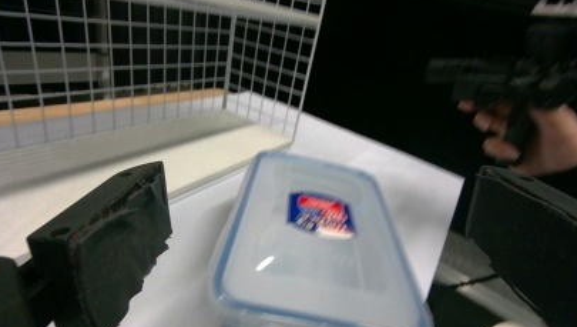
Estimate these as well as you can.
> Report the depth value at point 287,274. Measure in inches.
7.1 inches
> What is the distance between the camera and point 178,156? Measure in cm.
37.7 centimetres
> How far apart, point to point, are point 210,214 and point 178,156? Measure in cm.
10.3 centimetres
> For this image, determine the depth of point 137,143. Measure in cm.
38.3 centimetres
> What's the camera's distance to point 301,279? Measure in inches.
7.1 inches
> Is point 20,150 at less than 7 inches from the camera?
no
